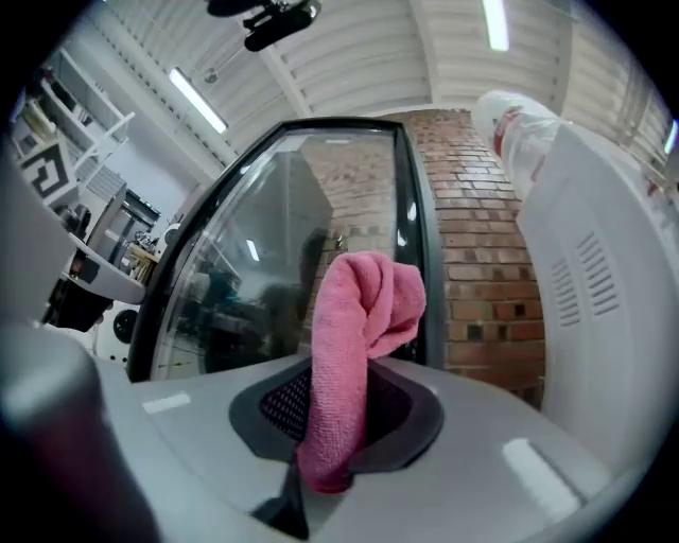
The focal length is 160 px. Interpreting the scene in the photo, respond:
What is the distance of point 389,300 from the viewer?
0.097m

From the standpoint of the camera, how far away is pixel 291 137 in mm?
353

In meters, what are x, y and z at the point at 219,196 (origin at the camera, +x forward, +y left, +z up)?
(0.237, 0.223, 0.142)

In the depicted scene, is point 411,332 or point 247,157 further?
point 247,157

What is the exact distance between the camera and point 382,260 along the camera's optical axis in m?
0.103

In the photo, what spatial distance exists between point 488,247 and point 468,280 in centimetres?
14.9

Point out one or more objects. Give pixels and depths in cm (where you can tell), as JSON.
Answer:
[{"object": "pink cloth", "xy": [358, 340], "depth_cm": 8.1}, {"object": "tall white appliance", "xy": [599, 287]}]

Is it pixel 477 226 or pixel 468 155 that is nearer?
pixel 477 226

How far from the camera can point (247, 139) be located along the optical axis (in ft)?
6.213

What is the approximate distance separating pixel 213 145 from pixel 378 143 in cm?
334.9

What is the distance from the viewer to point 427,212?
0.168 m

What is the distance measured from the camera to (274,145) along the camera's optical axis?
0.324m

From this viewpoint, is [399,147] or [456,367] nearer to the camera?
[399,147]

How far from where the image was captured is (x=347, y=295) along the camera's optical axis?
0.093 metres

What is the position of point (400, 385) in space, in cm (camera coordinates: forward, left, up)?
(6.2, -2.7, -5.1)

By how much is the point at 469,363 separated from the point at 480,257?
0.323 m

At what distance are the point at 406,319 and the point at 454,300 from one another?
41.2 centimetres

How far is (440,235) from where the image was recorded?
1.615 ft
